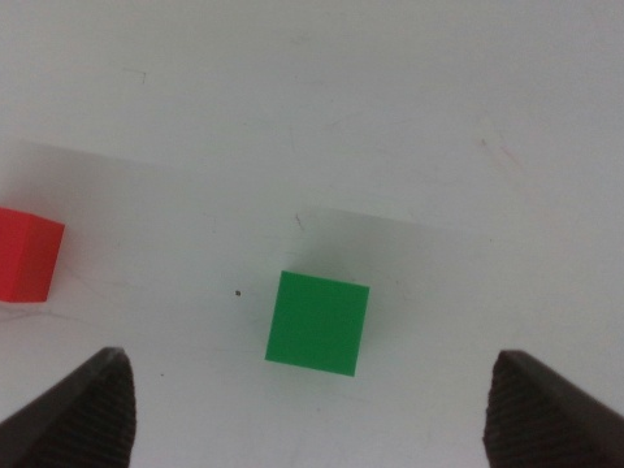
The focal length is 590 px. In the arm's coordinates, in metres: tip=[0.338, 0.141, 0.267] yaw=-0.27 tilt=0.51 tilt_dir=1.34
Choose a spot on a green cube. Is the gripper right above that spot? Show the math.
Green cube: pixel (321, 304)
Spot straight below the gripper: (301, 350)
Gap right in the image ≈ 0.011 m
Gap up in the image ≈ 0.025 m
Image right, in the arm's axes = (cos(yaw), sin(yaw)) = (cos(-0.27), sin(-0.27)) = (0.964, -0.267)
Image up, in the arm's axes = (-sin(yaw), cos(yaw)) = (0.267, 0.964)
Move = gap right × image right + gap up × image up = 0.011 × (0.964, -0.267) + 0.025 × (0.267, 0.964) = (0.017, 0.021) m
Goal = tip + move = (0.338, 0.141) + (0.017, 0.021) = (0.355, 0.162) m
Length of the move = √(0.017² + 0.021²) = 0.027 m
Lined up (within 0.02 m)? 0.027 ≥ 0.02, so no
